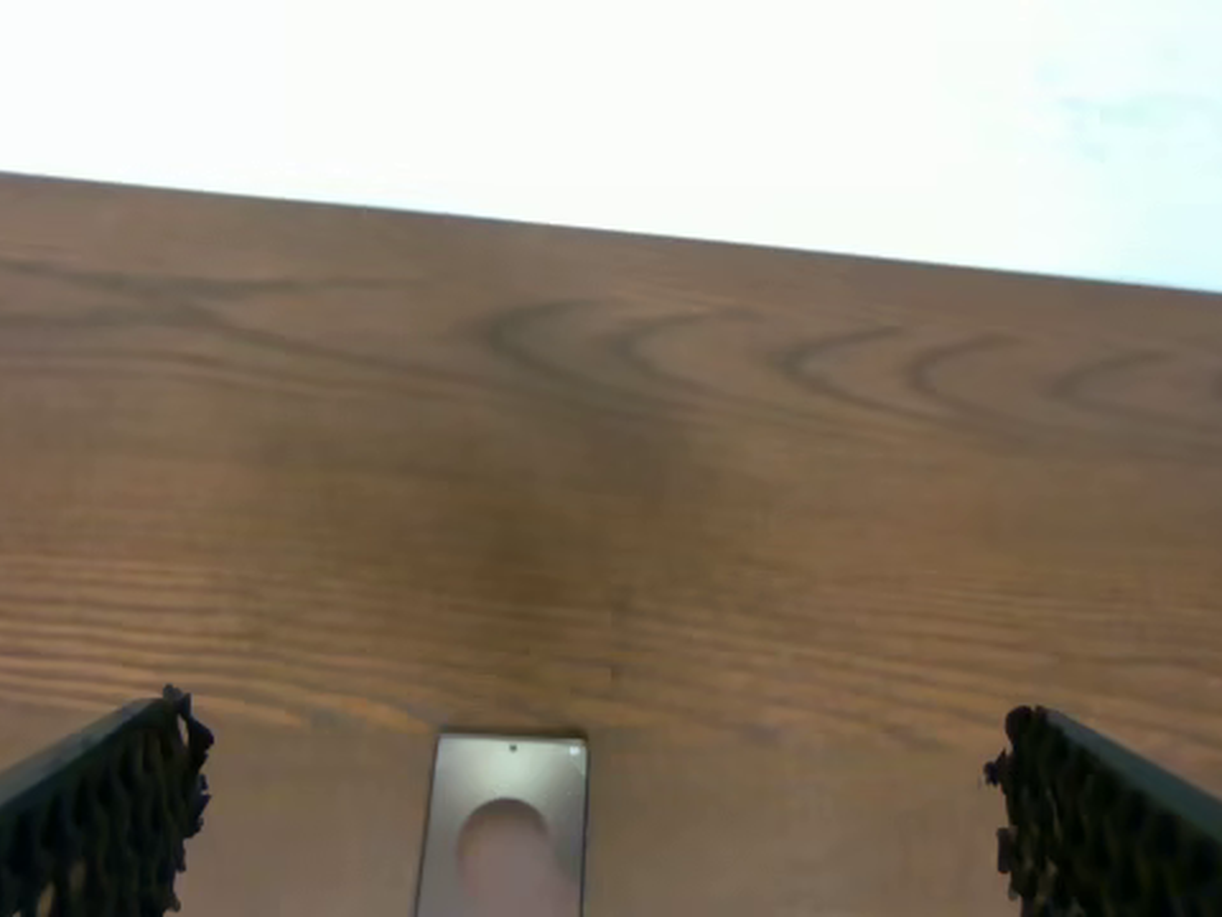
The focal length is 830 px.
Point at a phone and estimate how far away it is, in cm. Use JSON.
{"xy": [505, 826], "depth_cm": 39.4}
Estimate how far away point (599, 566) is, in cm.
46.7
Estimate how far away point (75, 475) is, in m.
0.455
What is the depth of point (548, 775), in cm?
40.5
